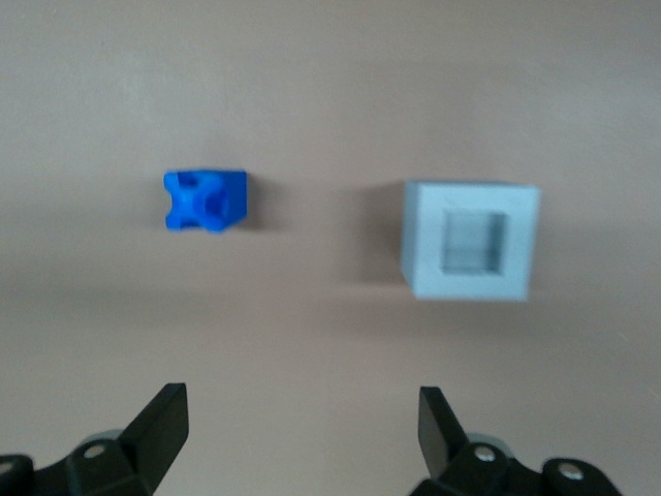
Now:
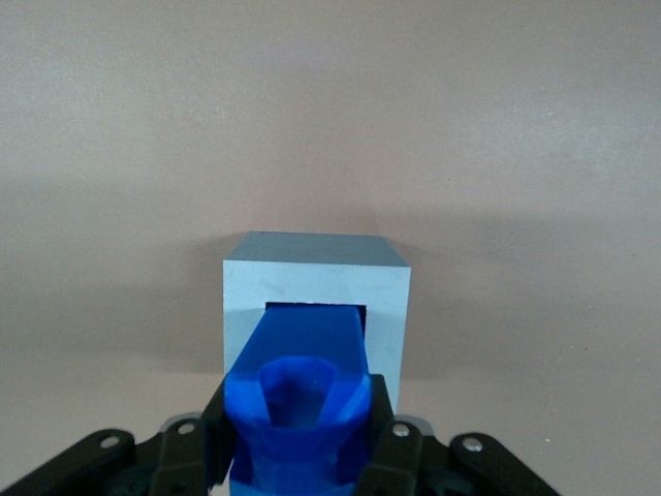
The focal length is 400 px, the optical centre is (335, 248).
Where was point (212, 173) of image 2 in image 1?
[382, 140]
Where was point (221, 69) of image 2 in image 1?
[390, 69]
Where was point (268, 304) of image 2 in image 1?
[447, 214]
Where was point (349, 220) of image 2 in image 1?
[475, 170]
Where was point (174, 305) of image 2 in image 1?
[352, 235]
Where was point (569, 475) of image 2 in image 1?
[642, 366]
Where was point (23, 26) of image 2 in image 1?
[266, 50]
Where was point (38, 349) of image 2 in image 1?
[260, 268]
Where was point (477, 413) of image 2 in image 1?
[568, 315]
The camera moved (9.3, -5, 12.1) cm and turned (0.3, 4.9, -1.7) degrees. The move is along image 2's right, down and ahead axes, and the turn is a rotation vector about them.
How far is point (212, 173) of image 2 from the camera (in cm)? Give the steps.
Match in image 1: (382, 140)
Lens distortion: small
With the camera's turn undone = (382, 140) rotated by (-0.3, -4.9, 1.7) degrees = (351, 144)
Disparity in x = 351 - 212 = 139 px
Pixels from centre = 351 - 335 = 16 px
Depth = (focal length * move right - pixels from centre * move ahead) / disparity = (400 * 9.3 - 16 * 12.1) / 139 = (3720 - 193.6) / 139 = 3526.4 / 139 = 25.4 cm
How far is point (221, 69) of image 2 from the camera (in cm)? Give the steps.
Match in image 1: (390, 69)
Lens distortion: small
With the camera's turn undone = (390, 69) rotated by (-0.3, -4.9, 1.7) degrees = (361, 74)
Disparity in x = 361 - 221 = 140 px
Pixels from centre = 361 - 335 = 26 px
Depth = (focal length * move right - pixels from centre * move ahead) / disparity = (400 * 9.3 - 26 * 12.1) / 140 = (3720 - 314.6) / 140 = 3405.4 / 140 = 24.3 cm
